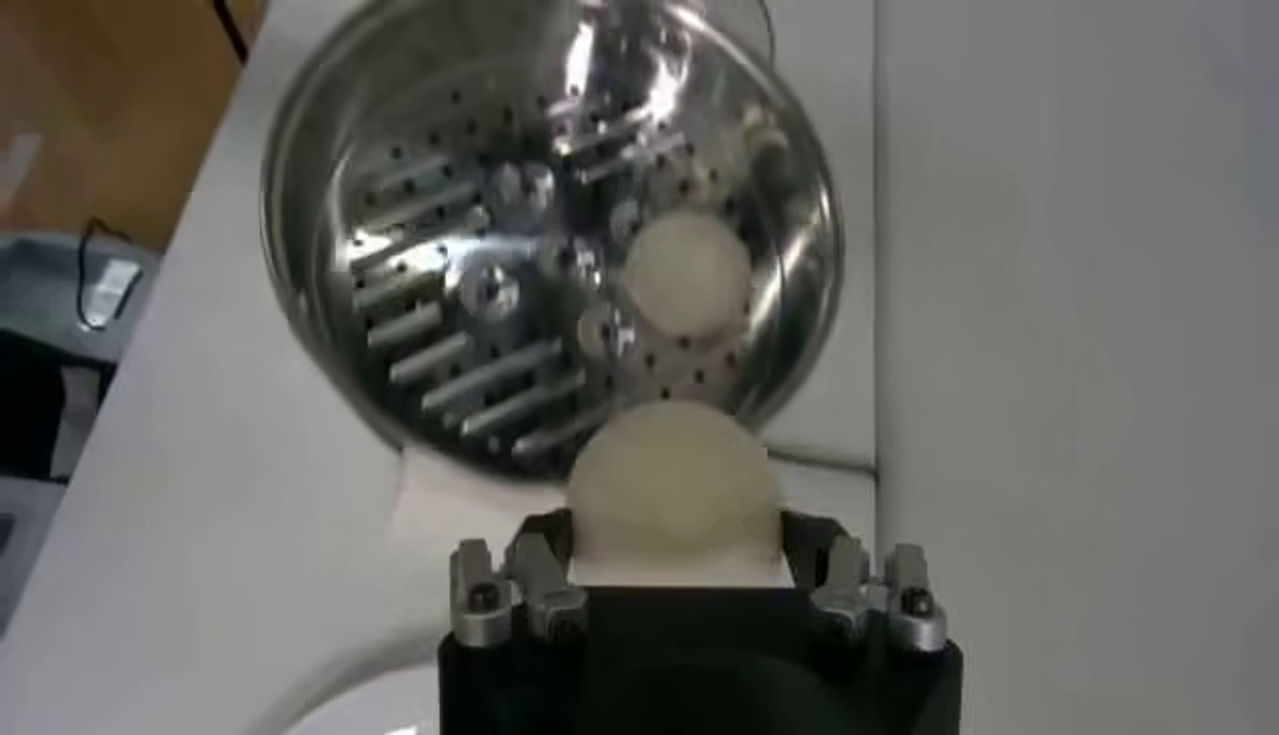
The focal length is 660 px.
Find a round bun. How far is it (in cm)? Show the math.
Position in the image: (686, 270)
Endpoints: (655, 221), (724, 328)
Apparent size = sqrt((724 - 655)**2 + (328 - 221)**2) = 127 px
Physical size ~ 7.5 cm
Depth = focal length * physical size / apparent size = 660 * 7.5 / 127 = 39.0 cm
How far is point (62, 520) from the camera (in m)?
0.432
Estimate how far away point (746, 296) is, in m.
0.392
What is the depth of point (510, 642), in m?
0.147
